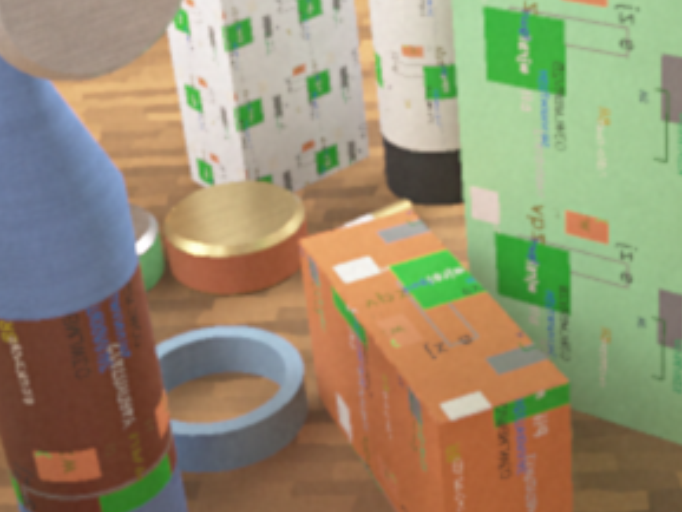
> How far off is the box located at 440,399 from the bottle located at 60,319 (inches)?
about 6.3 in
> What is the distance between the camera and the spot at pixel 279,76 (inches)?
about 37.9 in
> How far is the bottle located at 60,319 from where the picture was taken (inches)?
about 24.8 in
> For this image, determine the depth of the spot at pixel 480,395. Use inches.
about 25.3 in
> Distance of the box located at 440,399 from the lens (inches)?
about 25.3 in
